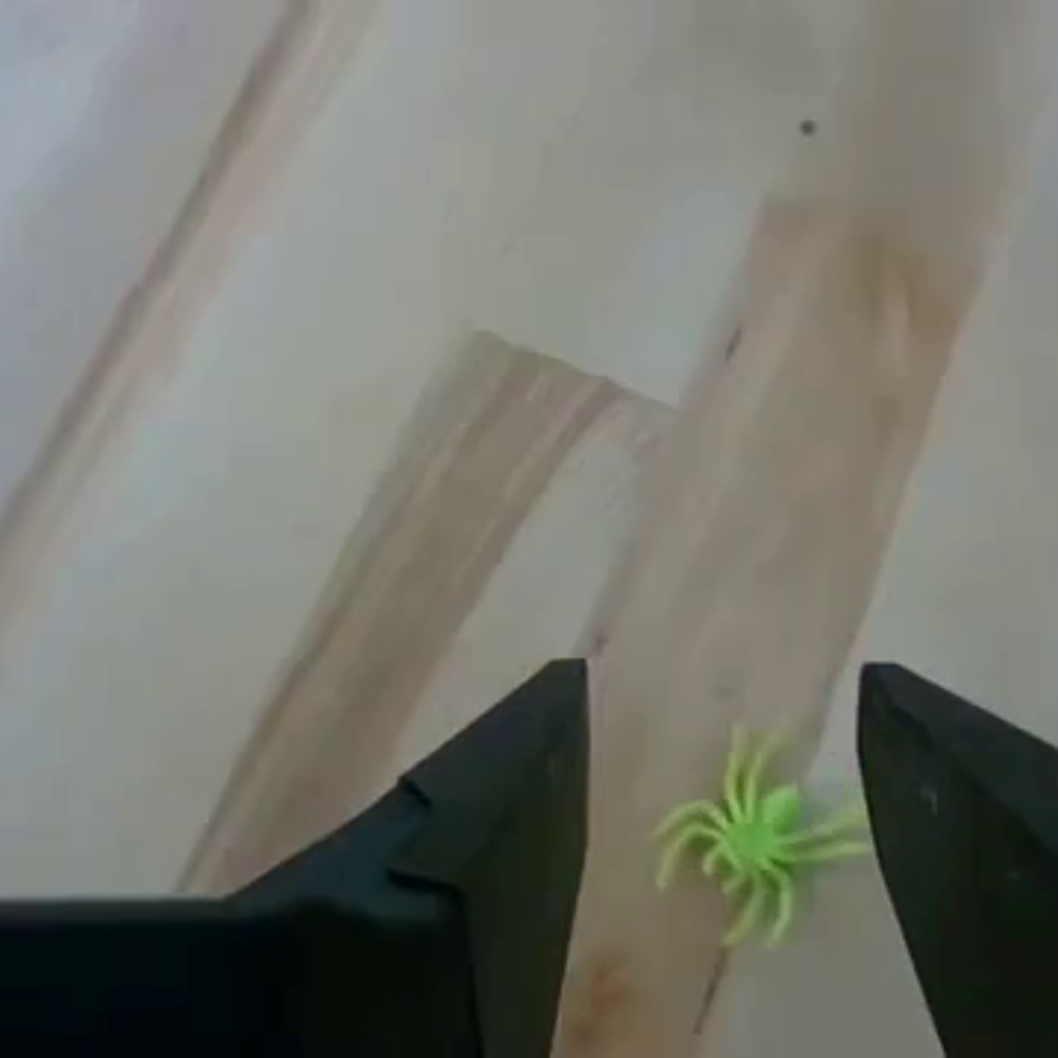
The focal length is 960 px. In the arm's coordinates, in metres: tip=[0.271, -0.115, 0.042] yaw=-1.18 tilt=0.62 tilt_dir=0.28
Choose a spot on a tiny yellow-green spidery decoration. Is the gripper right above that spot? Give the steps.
Tiny yellow-green spidery decoration: at (745, 827)
Where the gripper would land: (677, 734)
Offset right in the picture ~ 0.010 m
Offset up in the picture ~ -0.015 m
Picture right, in the arm's axes = (cos(yaw), sin(yaw)) = (cos(-1.18), sin(-1.18)) = (0.381, -0.925)
Picture up, in the arm's axes = (-sin(yaw), cos(yaw)) = (0.925, 0.381)
Move = offset right * picture right + offset up * picture up = 0.010 * (0.381, -0.925) + (-0.015) * (0.925, 0.381) = (-0.010, -0.015) m
New position = tip + move = (0.271, -0.115) + (-0.010, -0.015) = (0.261, -0.130) m
Distance to move = sqrt((-0.010)**2 + (-0.015)**2) = 0.018 m
Lined up (within 0.02 m)? 0.018 < 0.02, so yes
